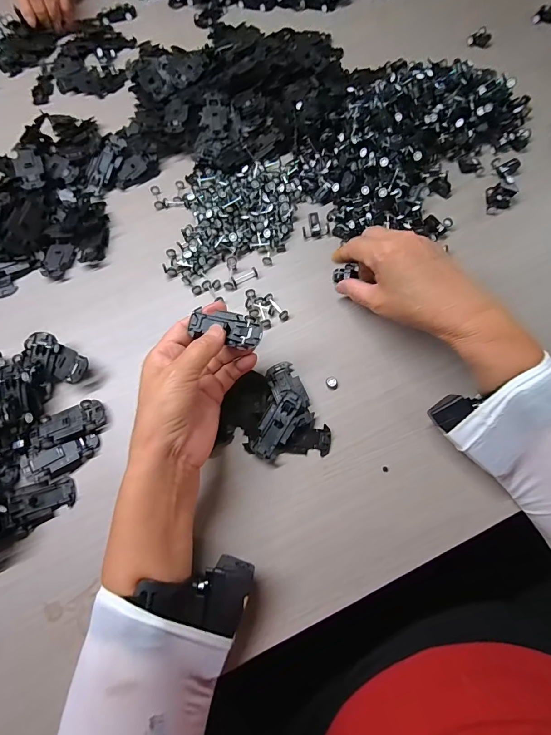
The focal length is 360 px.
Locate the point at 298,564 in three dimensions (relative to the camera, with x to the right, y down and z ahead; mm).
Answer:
(20, 164, 308)

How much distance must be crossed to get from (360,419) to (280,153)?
356 mm

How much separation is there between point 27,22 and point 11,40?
0.131 feet

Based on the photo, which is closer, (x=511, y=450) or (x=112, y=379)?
(x=511, y=450)

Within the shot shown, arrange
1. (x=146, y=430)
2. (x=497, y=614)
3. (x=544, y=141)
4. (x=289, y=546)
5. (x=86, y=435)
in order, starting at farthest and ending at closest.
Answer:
(x=544, y=141), (x=497, y=614), (x=86, y=435), (x=289, y=546), (x=146, y=430)

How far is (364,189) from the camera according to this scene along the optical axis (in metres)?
0.401

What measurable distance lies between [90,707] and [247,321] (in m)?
0.280

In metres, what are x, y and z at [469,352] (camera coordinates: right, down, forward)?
(0.155, -0.012, 0.286)

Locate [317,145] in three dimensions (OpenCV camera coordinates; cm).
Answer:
(5.4, -28.1, 44.8)

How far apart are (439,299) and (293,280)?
0.538ft

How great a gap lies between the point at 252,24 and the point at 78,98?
0.973 ft

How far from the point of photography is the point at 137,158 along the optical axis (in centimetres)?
45.9

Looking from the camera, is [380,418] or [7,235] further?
[7,235]

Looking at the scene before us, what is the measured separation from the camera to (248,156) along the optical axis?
17.86 inches

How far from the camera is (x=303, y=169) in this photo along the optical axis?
441 millimetres

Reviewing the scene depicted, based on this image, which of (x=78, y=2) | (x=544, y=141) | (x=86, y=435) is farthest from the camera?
(x=78, y=2)

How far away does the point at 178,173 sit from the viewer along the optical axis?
18.23 inches

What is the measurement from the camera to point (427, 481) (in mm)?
322

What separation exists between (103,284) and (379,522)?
1.256ft

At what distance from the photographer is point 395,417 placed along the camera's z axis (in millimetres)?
340

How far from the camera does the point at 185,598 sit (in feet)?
0.854

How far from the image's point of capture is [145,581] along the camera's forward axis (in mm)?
248
